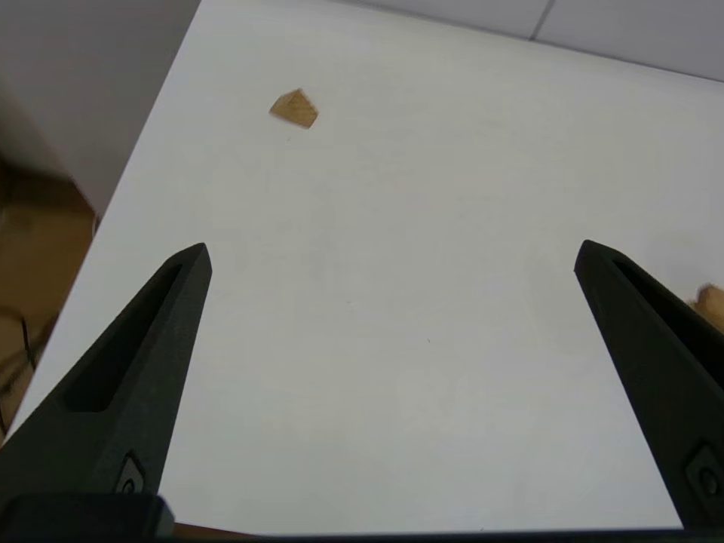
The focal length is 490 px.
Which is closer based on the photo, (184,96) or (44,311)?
(184,96)

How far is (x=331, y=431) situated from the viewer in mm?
389

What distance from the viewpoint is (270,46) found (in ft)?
1.85

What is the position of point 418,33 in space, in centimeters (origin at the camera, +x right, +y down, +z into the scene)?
(7.0, -29.5, 60.4)

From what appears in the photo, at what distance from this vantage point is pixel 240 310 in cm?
42.3

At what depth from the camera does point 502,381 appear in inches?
16.70

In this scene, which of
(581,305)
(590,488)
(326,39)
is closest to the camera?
(590,488)

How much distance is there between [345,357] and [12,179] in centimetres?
120.4

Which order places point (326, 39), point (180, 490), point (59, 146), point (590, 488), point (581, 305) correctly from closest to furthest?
1. point (180, 490)
2. point (590, 488)
3. point (581, 305)
4. point (326, 39)
5. point (59, 146)

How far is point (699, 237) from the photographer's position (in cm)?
52.3

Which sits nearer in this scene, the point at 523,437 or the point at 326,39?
the point at 523,437

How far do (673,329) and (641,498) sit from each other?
39.0 centimetres

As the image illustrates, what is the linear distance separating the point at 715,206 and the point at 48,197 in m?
1.39

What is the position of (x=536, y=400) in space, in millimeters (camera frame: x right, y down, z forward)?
(152, 112, 421)

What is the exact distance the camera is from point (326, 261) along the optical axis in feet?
1.49

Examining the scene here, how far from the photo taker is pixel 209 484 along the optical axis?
36.2cm

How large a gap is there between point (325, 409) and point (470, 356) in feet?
0.45

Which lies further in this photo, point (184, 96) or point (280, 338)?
point (184, 96)

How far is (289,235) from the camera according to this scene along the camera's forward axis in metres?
0.46

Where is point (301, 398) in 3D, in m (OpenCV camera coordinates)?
(-0.050, 0.104, 0.397)

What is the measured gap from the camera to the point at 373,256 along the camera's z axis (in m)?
0.46

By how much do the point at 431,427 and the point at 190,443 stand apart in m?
0.19
